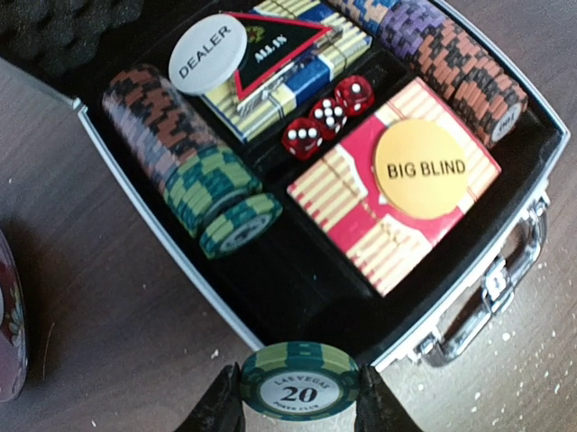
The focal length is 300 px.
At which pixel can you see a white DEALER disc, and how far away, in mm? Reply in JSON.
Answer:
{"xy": [207, 54], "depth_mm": 131}

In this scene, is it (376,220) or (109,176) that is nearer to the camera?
(376,220)

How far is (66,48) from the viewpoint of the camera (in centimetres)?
10.8

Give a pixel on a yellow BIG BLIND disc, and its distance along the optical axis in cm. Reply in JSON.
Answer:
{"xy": [421, 168], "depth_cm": 12.8}

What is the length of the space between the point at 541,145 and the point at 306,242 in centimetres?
13.8

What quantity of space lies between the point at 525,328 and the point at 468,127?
12.8 cm

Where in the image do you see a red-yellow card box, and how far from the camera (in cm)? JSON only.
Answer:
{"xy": [361, 229], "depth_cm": 13.0}

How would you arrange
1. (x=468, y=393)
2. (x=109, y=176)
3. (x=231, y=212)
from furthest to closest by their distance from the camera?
(x=109, y=176) → (x=468, y=393) → (x=231, y=212)

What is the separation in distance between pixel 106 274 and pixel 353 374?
15.5cm

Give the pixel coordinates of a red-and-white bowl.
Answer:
(7, 333)

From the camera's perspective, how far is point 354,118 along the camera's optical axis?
14.7 cm

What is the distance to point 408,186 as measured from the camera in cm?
12.7

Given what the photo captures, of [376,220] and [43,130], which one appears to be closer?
[376,220]

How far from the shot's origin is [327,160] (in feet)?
0.438

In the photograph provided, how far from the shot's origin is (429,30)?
121mm

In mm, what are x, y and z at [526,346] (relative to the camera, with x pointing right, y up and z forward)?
(145, -77, 144)

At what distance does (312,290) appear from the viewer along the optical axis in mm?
148

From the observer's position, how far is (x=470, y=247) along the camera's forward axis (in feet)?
0.378

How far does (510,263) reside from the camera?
146mm

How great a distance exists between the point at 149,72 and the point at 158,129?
0.131 ft

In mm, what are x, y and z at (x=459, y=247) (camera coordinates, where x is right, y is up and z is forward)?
(72, -10, 120)
